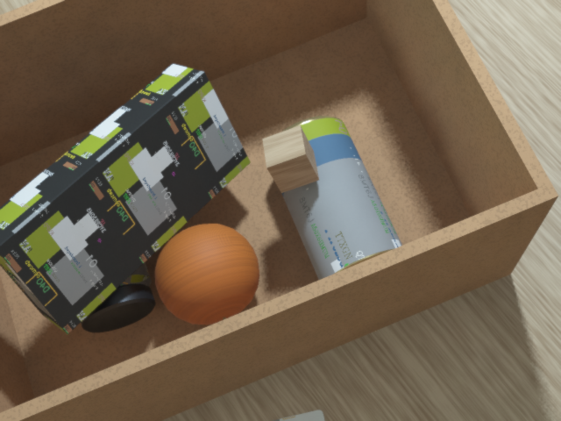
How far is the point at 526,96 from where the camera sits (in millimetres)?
671

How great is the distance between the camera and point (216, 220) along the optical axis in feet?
2.164

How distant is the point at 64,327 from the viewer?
55.4 centimetres

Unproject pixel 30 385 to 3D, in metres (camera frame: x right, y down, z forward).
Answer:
(-0.192, 0.134, 0.628)

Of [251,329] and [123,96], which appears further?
[123,96]

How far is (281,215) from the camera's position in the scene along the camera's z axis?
2.150 feet

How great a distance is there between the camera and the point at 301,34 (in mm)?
692

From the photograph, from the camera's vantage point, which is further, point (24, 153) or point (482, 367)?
point (24, 153)

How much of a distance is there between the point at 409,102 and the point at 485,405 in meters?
0.249

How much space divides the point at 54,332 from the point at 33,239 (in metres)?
0.146

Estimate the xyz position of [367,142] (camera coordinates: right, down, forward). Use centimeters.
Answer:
(7.1, -5.5, 66.8)

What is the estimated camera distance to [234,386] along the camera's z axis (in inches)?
23.71

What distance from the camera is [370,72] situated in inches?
27.15

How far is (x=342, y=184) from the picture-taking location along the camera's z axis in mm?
589

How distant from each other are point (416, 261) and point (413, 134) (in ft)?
0.703

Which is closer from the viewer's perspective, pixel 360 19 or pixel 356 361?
pixel 356 361

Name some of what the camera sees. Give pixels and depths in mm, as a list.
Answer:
- can (338, 203): 583 mm
- cube (290, 159): 561 mm

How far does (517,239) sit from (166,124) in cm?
24.7
